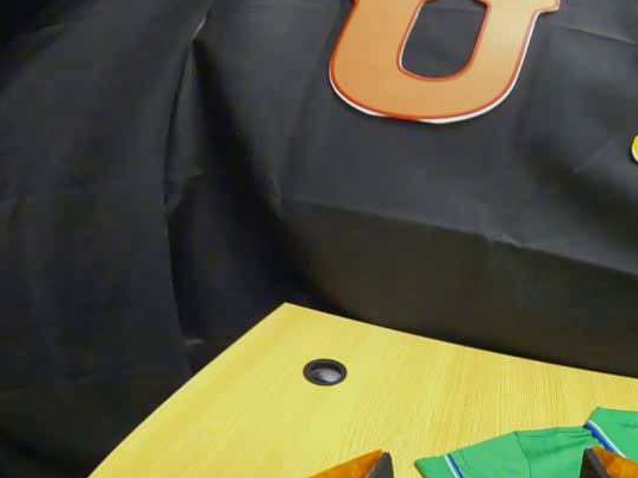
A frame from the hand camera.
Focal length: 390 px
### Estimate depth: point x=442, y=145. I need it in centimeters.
The camera is 46.1 cm from point x=442, y=145.

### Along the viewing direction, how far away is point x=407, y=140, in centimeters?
It's about 48.0 cm away.

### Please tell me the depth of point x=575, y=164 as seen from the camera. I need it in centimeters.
I'd say 38.4 cm.

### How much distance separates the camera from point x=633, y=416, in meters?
That's 0.280 m.

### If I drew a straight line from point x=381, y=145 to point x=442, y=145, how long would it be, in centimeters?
The distance is about 8.1 cm.

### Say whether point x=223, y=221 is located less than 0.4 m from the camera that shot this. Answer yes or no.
no

